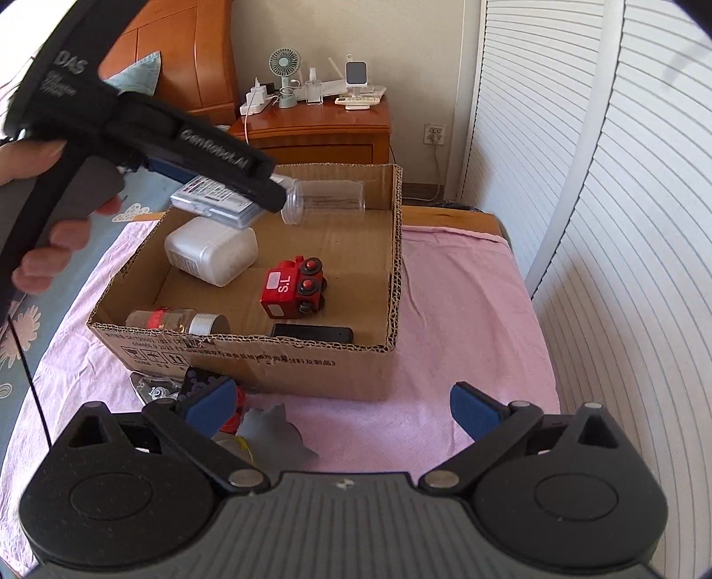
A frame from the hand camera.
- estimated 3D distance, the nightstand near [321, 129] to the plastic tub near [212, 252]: 26 in
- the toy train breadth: 2 in
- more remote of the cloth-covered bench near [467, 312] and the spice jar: The cloth-covered bench
